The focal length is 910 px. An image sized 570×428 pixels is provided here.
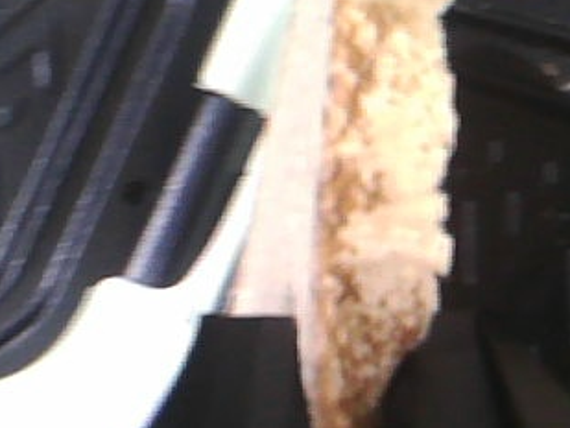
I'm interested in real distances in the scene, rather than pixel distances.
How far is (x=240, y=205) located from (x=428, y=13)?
0.139m

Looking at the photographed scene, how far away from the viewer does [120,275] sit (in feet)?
0.769

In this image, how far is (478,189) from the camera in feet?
0.597

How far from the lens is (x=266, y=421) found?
103mm

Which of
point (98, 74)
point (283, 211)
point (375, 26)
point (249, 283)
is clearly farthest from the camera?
point (98, 74)

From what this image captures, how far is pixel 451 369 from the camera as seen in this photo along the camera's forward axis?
11.6 centimetres

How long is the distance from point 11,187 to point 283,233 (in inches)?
4.12

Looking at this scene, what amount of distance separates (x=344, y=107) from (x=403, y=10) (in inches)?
0.54

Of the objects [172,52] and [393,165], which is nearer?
[393,165]

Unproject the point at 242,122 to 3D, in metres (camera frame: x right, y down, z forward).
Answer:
(-0.011, -0.024, 0.236)

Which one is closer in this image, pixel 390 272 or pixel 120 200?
pixel 390 272

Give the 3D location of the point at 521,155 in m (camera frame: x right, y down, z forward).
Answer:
(0.046, -0.011, 0.177)

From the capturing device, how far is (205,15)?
0.742 ft

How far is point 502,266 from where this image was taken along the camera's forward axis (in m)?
0.175

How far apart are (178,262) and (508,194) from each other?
3.79 inches

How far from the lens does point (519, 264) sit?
0.565 feet

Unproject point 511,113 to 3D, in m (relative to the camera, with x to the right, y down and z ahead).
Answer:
(0.046, -0.020, 0.180)

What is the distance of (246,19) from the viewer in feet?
0.751

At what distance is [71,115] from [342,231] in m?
0.131

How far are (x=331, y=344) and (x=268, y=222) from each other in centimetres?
4.7

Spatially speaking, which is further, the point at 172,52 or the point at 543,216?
the point at 172,52

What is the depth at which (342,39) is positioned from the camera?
106 millimetres

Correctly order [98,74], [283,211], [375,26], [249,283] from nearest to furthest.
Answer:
1. [375,26]
2. [283,211]
3. [249,283]
4. [98,74]
